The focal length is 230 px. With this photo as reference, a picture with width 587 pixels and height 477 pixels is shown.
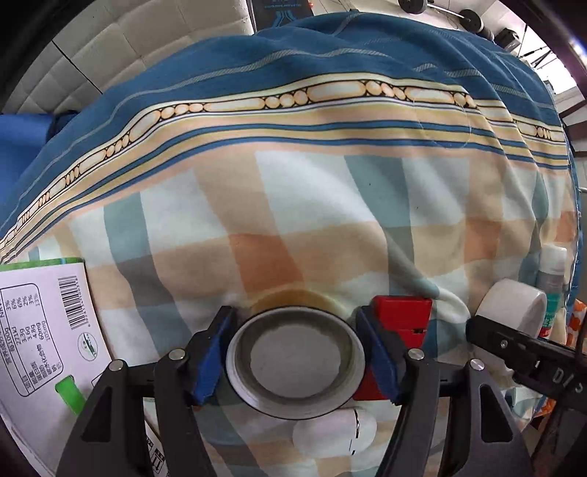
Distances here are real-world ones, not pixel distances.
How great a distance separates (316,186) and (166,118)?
8.8cm

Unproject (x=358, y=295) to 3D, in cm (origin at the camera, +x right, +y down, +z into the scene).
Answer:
(3.4, 2.3, 11.3)

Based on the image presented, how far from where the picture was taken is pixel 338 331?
0.088 meters

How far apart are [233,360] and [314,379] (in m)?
0.037

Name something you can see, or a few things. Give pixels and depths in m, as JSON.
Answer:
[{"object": "round metal-based jar", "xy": [295, 363], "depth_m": 0.087}, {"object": "red box", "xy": [402, 319], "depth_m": 0.106}]

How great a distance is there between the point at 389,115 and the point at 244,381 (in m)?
0.145

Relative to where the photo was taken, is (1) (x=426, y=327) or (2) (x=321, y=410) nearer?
(2) (x=321, y=410)

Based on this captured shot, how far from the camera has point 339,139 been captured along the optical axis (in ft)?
0.334

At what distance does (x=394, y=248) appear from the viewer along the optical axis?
0.350 feet

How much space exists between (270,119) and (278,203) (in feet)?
0.147

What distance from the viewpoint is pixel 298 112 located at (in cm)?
9.9

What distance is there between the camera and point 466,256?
0.369ft

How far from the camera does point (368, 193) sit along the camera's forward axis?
105 millimetres

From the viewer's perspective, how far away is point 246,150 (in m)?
0.094

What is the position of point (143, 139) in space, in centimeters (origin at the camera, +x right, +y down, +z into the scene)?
(-8.3, -6.2, 9.4)

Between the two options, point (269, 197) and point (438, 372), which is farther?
point (269, 197)

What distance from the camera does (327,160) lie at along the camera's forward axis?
0.335 feet

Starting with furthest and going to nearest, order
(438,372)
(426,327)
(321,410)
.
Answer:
1. (426,327)
2. (321,410)
3. (438,372)
